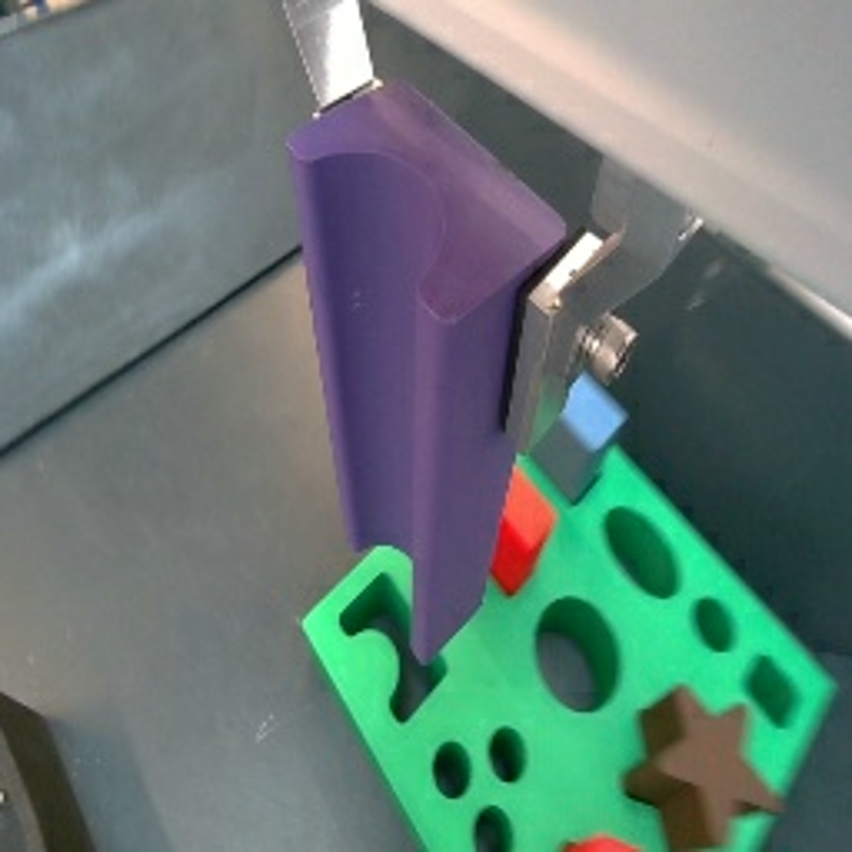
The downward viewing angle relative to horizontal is 55°.
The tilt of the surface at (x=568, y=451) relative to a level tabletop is 90°.
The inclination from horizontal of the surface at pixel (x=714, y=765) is 1°.
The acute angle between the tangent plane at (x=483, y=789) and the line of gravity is 89°.
